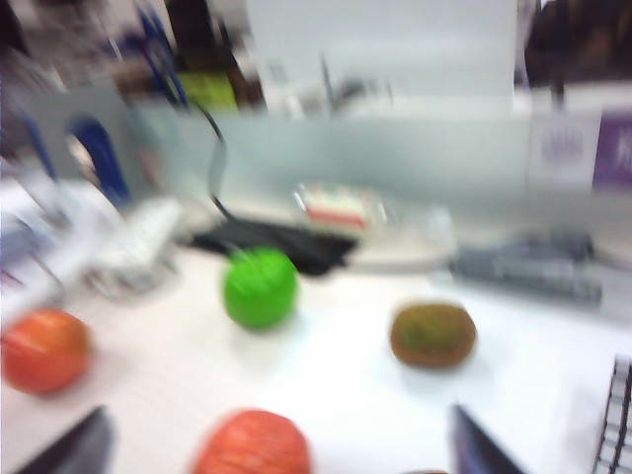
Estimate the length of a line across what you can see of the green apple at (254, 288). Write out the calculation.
Physical span: about 7.0 cm
Edge pixels: (223, 288), (296, 288)
Span in the image = 296 - 223 = 73 px
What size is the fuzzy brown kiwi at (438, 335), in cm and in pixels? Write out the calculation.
Physical span: about 6.6 cm
Edge pixels: (390, 335), (475, 335)
Span in the image = 475 - 390 = 85 px
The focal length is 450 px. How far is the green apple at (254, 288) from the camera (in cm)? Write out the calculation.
Depth = focal length * physical span / span in the image = 450 * 7.0 / 73 = 43.2 cm
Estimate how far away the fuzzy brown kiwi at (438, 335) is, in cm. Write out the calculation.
Depth = focal length * physical span / span in the image = 450 * 6.6 / 85 = 34.9 cm
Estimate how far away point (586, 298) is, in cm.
41.4
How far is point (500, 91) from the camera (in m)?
0.579
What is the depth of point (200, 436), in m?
0.351
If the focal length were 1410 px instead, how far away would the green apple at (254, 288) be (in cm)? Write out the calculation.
Depth = focal length * physical span / span in the image = 1410 * 7.0 / 73 = 135.2 cm
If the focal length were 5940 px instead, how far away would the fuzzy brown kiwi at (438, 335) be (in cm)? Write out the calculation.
Depth = focal length * physical span / span in the image = 5940 * 6.6 / 85 = 461.2 cm
